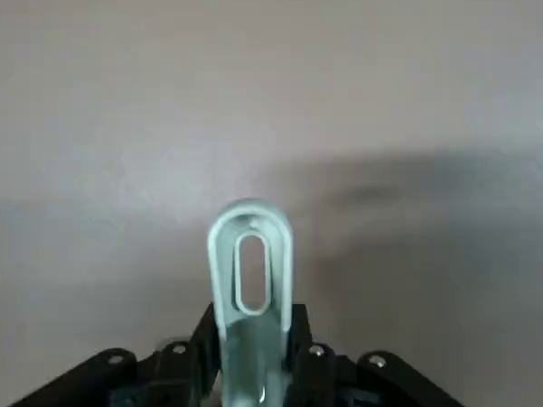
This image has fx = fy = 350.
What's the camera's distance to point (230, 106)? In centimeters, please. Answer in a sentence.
The distance between the lens and point (230, 106) is 23.8 centimeters.
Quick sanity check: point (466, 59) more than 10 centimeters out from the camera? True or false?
True
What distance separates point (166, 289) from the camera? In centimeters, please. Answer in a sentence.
Point (166, 289) sits 24.7 centimeters from the camera.
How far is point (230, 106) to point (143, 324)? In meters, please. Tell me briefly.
Straight-line distance, point (230, 106) to point (143, 324): 0.166 meters.
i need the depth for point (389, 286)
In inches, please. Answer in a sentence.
The depth of point (389, 286) is 9.3 inches.
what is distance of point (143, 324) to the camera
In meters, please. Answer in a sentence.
The distance between the lens and point (143, 324) is 0.250 meters.
